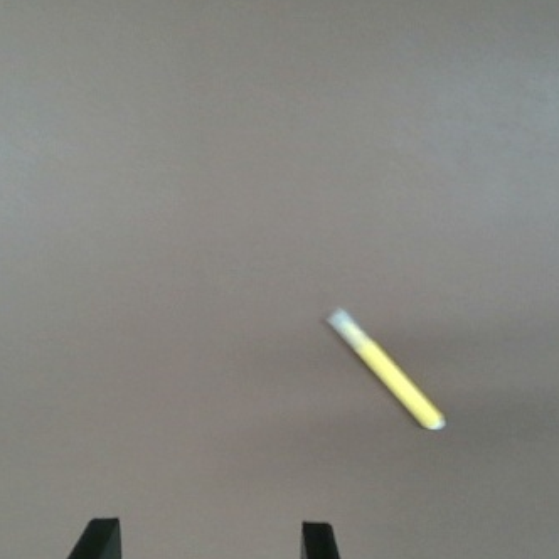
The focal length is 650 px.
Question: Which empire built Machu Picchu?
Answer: The Inca Empire built Machu Picchu in the 15th century.

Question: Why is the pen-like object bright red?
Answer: It isn't red; it is yellow with a whitish end.

Question: how far sideways is the yellow pen at pixel x=388, y=369 from the tool tip
In centimeters, please. Roughly is fine.
Answer: Right 12cm

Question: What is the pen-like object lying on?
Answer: It is lying on a plain, grayish-brown surface.

Question: How far must you still advance to be level with the yellow pen at pixel x=388, y=369? In centimeters, please. Roughly is fine.
Answer: 37cm

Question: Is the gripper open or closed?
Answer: It is open.

